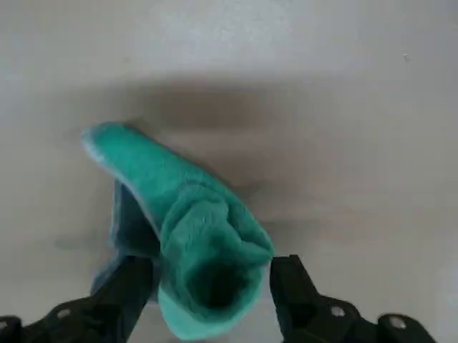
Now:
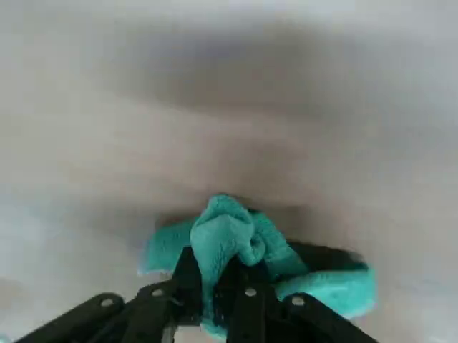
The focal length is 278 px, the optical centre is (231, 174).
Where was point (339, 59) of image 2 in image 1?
out of view
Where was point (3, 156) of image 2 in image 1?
[369, 241]
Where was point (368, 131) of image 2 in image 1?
out of view
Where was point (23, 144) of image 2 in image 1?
[389, 225]
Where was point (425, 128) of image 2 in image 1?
out of view
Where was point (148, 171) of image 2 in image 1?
out of view
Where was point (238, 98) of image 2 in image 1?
out of view
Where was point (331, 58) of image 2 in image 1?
out of view
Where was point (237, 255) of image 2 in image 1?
moved
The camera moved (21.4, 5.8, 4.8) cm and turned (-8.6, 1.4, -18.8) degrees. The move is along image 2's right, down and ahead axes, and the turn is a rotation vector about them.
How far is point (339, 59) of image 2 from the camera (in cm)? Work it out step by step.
Same point in image 1: out of view, so can't triangulate
Depth ≈ 12.1 cm
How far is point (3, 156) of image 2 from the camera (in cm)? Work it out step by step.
Same point in image 1: (369, 241)
Lens distortion: small
Without the rotation = (369, 241) rotated by (8.6, -1.4, 18.8) degrees = (335, 236)
Parallax in x = 335 - 3 = 332 px
Pixels from centre = 335 - 231 = 104 px
Depth = (focal length · move right - pixels from centre · move ahead) / parallax = (278 · 21.4 - 104 · 4.8) / 332 = (5949.2 - 499.2) / 332 = 5450 / 332 = 16.4 cm
